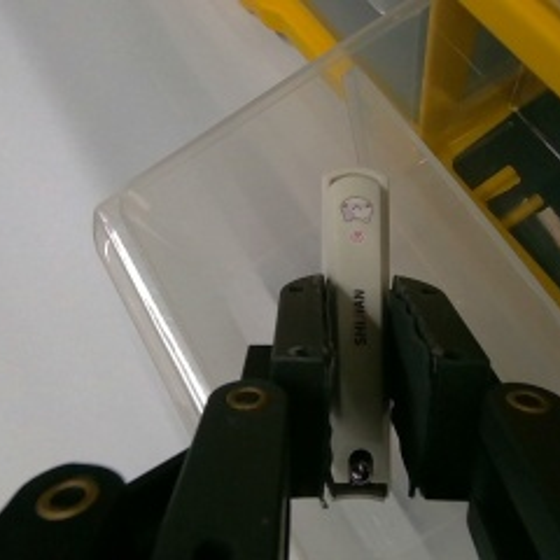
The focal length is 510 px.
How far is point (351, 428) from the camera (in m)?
0.091
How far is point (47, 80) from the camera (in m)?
0.275
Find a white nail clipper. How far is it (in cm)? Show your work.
Pixel: (353, 187)
Opposite edges: (354, 169), (357, 493)
Size in the image = √((357 - 354)² + (493 - 169)²) = 324 px
Physical size ≈ 5.9 cm
Depth = focal length · physical size / size in the image = 510 · 5.9 / 324 = 9.3 cm
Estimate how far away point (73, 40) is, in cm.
28.1
